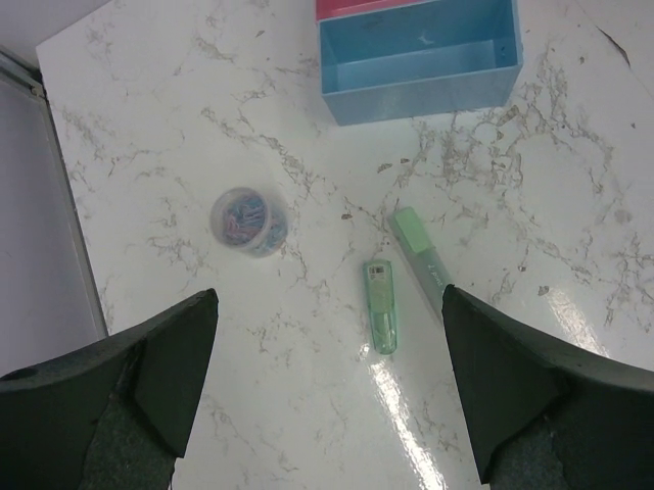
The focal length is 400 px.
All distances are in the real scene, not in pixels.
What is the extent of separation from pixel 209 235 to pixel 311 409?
0.207 m

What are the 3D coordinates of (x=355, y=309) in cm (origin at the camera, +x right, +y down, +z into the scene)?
(2.1, 6.0, 37.9)

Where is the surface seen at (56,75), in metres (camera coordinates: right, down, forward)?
(-0.368, -0.229, 0.527)

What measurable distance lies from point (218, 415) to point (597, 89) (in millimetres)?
475

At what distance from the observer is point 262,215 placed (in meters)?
0.368

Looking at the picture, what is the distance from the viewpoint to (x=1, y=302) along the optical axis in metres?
0.396

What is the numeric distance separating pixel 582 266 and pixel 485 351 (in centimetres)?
29.4

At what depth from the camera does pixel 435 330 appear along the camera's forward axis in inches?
14.15

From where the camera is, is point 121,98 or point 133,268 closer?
point 133,268

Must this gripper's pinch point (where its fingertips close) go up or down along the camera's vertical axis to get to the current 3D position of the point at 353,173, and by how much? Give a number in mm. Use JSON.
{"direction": "up", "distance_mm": 93}

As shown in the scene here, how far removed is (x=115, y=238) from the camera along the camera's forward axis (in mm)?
455

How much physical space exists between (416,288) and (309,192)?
145 mm

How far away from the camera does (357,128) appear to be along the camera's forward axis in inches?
16.30

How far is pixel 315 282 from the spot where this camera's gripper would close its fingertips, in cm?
24.4

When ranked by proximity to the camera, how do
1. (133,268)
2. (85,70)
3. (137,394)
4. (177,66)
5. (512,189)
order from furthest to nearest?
1. (85,70)
2. (177,66)
3. (133,268)
4. (512,189)
5. (137,394)

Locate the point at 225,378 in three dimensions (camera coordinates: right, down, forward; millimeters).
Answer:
(-107, 130, 394)

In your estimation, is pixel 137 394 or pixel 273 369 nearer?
pixel 137 394

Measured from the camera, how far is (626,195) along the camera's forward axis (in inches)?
13.58

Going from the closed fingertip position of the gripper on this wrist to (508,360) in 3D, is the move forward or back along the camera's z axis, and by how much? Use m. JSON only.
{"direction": "back", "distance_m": 0.057}

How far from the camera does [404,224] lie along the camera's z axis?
0.367 meters

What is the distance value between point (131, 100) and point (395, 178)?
13.54 inches

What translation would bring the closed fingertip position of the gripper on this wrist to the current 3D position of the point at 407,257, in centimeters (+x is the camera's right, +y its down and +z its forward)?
(7.1, -0.8, 22.6)

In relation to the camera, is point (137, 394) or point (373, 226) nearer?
point (137, 394)

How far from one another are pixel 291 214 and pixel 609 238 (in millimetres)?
291

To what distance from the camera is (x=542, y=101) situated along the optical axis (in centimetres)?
37.7

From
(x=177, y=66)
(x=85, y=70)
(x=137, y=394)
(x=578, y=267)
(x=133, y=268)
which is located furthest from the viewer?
(x=85, y=70)

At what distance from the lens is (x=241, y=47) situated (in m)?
0.467
